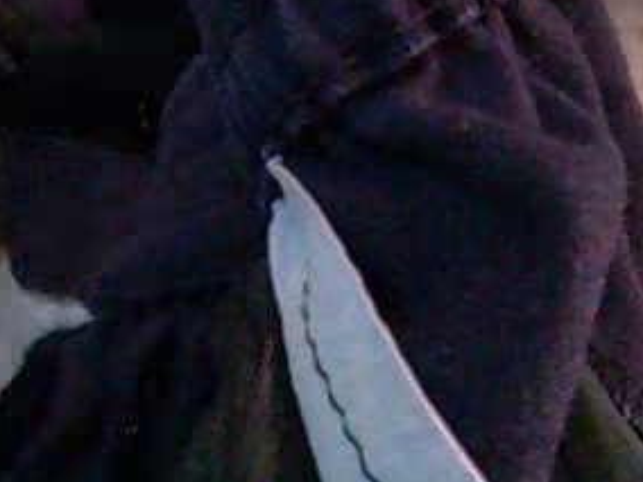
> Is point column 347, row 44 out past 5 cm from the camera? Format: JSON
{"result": true}
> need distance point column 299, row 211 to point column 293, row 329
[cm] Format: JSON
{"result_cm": 1}
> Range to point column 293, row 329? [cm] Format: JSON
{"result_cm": 7}
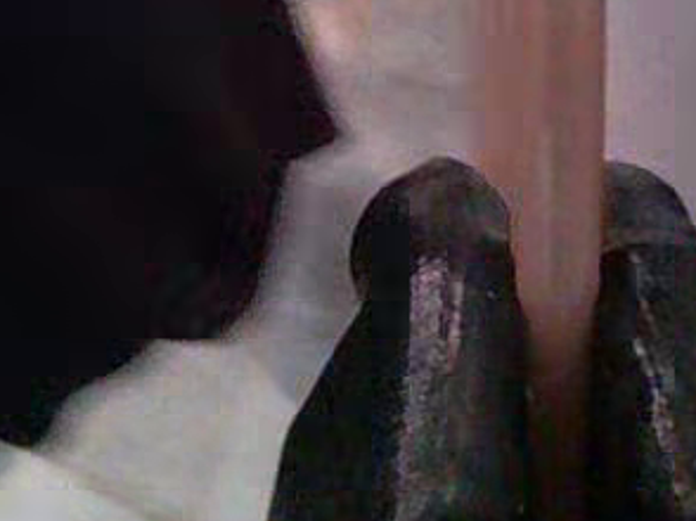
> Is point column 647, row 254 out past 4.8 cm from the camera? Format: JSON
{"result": true}
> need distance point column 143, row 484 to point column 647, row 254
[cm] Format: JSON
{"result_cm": 79}
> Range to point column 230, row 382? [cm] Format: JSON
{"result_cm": 84}
